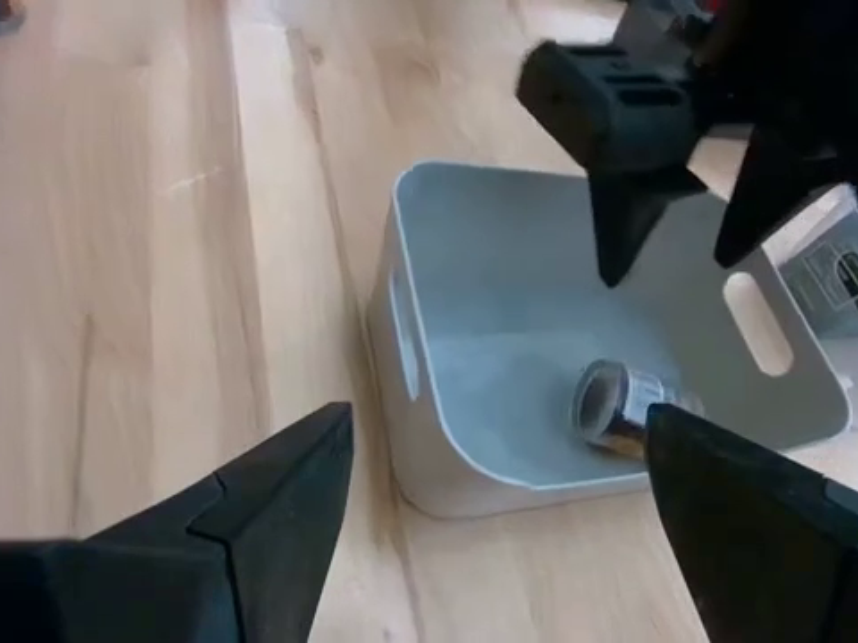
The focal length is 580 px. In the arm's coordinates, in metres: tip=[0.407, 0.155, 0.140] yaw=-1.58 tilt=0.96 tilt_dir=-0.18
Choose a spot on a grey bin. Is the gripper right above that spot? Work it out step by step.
Grey bin: at (499, 315)
Going straight down, the gripper lands at: (381, 569)
Offset right in the image: about 0.057 m
Offset up in the image: about 0.135 m
Image right, in the arm's axes = (cos(yaw), sin(yaw)) = (cos(-1.58), sin(-1.58)) = (-0.009, -1.000)
Image up, in the arm's axes = (-sin(yaw), cos(yaw)) = (1.000, -0.009)
Move = offset right * image right + offset up * image up = 0.057 * (-0.009, -1.000) + 0.135 * (1.000, -0.009) = (0.134, -0.058) m
New position = tip + move = (0.407, 0.155) + (0.134, -0.058) = (0.541, 0.097) m
Length of the move = sqrt(0.134^2 + (-0.058)^2) = 0.146 m
Lined up (within 0.02 m)? 0.146 >= 0.02, so no
